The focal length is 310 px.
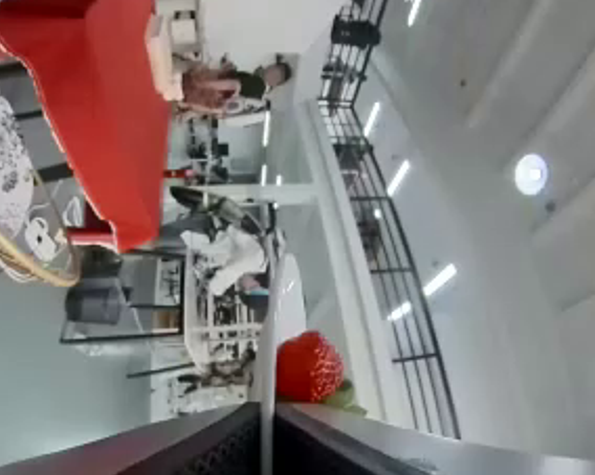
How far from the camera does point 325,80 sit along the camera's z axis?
5.904 m

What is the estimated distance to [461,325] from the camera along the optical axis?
4.385m

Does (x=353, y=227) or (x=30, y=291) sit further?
(x=353, y=227)

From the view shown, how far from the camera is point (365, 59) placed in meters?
5.563

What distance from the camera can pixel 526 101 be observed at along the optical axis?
179.64 inches

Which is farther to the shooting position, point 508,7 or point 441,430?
point 508,7

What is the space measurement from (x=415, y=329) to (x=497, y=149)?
11.465ft

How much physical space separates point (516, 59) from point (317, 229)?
14.774ft

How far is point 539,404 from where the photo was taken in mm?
3586

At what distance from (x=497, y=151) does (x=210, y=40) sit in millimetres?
4883

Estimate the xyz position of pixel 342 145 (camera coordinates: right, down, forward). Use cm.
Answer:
(84.6, -170.4, 578.8)

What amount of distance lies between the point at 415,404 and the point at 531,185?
3087 millimetres

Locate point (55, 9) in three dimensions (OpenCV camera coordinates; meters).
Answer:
(-0.388, -0.389, 0.373)

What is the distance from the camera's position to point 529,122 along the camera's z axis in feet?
15.008

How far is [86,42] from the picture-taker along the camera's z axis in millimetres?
430

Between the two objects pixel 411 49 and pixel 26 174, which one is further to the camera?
pixel 411 49

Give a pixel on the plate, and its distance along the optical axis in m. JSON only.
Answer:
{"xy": [262, 409], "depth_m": 0.096}

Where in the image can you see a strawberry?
(306, 369)

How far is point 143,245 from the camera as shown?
3.117 feet
